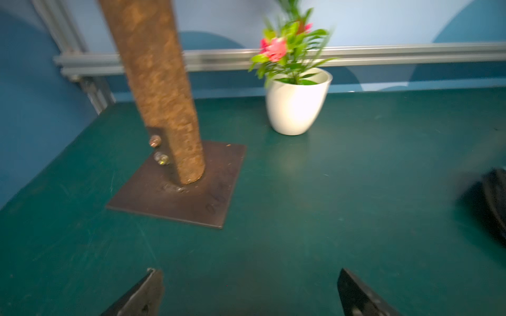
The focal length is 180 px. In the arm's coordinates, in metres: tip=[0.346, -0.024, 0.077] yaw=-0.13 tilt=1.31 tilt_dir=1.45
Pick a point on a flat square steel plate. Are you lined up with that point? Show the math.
Flat square steel plate: pixel (216, 196)
Going straight down, the gripper lands at: (253, 298)
Offset right in the image ≈ -0.041 m
Offset up in the image ≈ 0.092 m
Image right, in the arm's axes = (cos(yaw), sin(yaw)) = (cos(-0.13), sin(-0.13)) = (0.992, -0.130)
Image up, in the arm's axes = (-sin(yaw), cos(yaw)) = (0.130, 0.992)
Move = offset right · image right + offset up · image up = -0.041 · (0.992, -0.130) + 0.092 · (0.130, 0.992) = (-0.029, 0.097) m
New position = tip + move = (0.346, -0.024) + (-0.029, 0.097) = (0.317, 0.073) m
Distance to move = √((-0.029)² + 0.097²) = 0.101 m
Lined up (within 0.02 m)? 0.101 ≥ 0.02, so no
